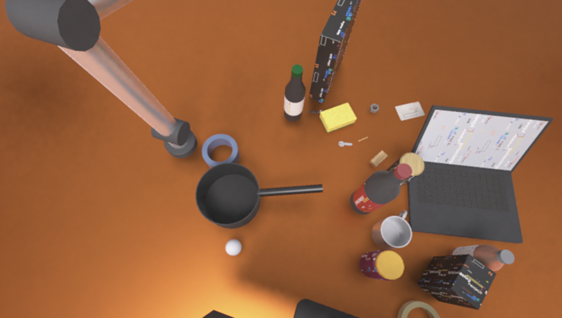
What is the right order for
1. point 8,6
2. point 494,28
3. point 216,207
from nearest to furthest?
point 8,6 → point 216,207 → point 494,28

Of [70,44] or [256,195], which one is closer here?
[70,44]

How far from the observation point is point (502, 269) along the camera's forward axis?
79.6 cm

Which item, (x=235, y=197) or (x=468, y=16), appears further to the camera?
(x=468, y=16)

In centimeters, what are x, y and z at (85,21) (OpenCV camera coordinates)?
(-27.5, -19.4, 40.7)

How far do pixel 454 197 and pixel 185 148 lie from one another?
817 mm

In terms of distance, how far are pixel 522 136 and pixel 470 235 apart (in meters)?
0.310

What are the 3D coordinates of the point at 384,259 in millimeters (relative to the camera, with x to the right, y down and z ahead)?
(238, 232, 665)

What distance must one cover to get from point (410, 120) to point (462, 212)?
0.319 m

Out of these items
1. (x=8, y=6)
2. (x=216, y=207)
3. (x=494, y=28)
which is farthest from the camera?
(x=494, y=28)

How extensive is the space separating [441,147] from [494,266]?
1.101ft

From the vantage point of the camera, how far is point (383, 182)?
64.0 centimetres

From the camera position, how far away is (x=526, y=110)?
97.3 centimetres

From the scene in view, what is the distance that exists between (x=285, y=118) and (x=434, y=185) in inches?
19.71

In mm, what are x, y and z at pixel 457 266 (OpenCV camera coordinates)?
(406, 247, 663)

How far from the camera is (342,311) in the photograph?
0.748 metres

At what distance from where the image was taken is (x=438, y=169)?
2.895ft

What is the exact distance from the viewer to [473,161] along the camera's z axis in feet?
2.845

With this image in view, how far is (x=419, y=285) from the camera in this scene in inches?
30.37

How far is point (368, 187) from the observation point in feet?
2.234

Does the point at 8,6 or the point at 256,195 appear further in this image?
the point at 256,195

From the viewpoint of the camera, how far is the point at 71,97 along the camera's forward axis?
38.09 inches

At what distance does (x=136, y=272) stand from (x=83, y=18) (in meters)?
0.642
